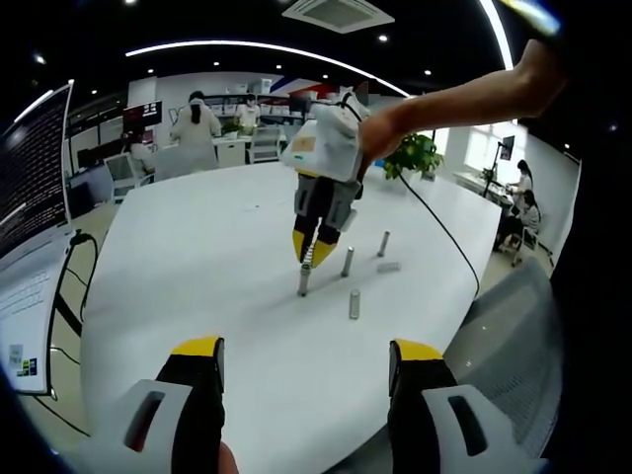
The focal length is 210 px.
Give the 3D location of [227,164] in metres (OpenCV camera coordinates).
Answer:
(-1.216, -1.198, 2.710)

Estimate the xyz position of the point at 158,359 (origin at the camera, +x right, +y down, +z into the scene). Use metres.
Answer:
(-0.203, 0.151, 0.192)

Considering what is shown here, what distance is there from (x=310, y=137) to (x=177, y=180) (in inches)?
37.81

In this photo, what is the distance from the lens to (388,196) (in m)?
0.837

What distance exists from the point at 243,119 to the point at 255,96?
1.477 m

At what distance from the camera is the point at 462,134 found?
12.506 ft

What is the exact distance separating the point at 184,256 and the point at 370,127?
0.408m

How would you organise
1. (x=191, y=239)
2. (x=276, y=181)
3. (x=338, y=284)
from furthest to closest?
1. (x=276, y=181)
2. (x=191, y=239)
3. (x=338, y=284)

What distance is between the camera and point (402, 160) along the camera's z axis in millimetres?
783

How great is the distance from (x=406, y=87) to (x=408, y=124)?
6.658m

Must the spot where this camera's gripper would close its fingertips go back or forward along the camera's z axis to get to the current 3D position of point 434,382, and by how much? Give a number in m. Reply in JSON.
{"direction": "back", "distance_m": 0.056}

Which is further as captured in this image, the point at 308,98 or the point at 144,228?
the point at 308,98

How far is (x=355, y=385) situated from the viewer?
20.8 cm

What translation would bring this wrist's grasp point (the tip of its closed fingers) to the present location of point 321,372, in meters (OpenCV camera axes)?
(0.009, 0.095, 0.106)

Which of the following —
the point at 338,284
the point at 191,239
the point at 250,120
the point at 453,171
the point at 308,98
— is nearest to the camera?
the point at 338,284

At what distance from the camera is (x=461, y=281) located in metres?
0.385

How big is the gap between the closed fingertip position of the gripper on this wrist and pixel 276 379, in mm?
143

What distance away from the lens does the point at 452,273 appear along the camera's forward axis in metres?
0.412

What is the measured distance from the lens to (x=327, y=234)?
0.263m

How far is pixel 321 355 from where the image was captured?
24.3 centimetres

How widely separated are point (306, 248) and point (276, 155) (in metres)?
3.133

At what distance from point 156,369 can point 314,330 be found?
230mm

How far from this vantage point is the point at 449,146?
13.835ft

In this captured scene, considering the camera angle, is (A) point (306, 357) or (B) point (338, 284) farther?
(B) point (338, 284)

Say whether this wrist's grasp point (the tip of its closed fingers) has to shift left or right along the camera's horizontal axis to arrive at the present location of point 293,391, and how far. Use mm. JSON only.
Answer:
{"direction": "left", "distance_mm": 23}

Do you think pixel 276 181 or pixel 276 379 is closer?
pixel 276 379

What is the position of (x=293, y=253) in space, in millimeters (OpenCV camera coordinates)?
(-35, 14, 426)
